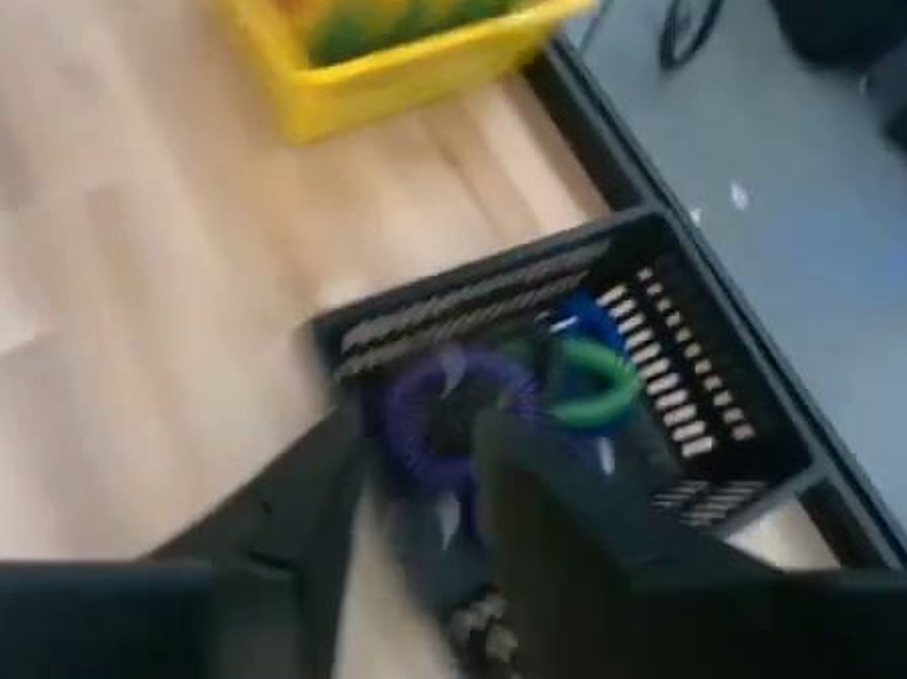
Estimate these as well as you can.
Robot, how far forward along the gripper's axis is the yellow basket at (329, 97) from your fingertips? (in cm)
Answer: Approx. 16 cm.
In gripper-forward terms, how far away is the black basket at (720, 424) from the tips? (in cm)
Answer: The black basket at (720, 424): 12 cm.
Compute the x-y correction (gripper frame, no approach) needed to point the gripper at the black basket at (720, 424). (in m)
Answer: To center the black basket at (720, 424) on the tool axis, the gripper moves 0.12 m right and 0.07 m down.
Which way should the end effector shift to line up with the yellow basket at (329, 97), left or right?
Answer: The yellow basket at (329, 97)? left.
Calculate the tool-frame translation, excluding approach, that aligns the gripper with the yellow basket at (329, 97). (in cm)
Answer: It's 3 cm left and 5 cm up in the gripper's frame.
